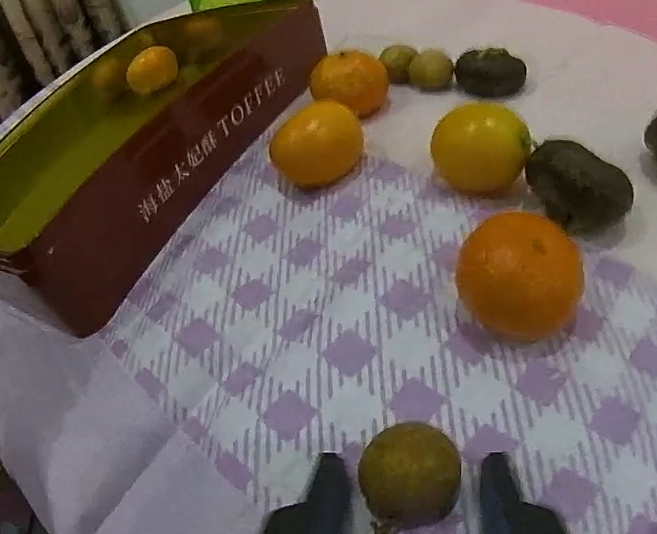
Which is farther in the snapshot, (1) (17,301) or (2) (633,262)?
(1) (17,301)

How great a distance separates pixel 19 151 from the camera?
11.32 inches

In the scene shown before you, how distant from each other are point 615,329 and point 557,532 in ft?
0.277

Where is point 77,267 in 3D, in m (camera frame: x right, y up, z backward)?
(-0.100, 0.003, -0.177)

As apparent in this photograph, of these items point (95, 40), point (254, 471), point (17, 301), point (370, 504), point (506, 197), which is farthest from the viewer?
point (95, 40)

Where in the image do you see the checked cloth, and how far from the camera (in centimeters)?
[336,352], 15.2 centimeters

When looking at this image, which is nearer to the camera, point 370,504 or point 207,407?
point 370,504

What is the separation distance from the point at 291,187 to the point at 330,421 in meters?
0.115

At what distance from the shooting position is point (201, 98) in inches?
8.49

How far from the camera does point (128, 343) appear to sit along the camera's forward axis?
0.178m

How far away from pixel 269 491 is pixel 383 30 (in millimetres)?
324

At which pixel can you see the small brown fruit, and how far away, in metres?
(411, 475), 0.103 metres

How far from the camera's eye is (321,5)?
1.367ft

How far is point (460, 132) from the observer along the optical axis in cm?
17.3

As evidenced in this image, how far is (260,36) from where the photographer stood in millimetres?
239

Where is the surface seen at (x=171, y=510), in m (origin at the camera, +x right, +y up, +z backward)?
(-0.050, -0.070, -0.129)

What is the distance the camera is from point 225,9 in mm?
315

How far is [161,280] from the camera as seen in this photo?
19.8cm

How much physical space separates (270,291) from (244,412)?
0.159 ft
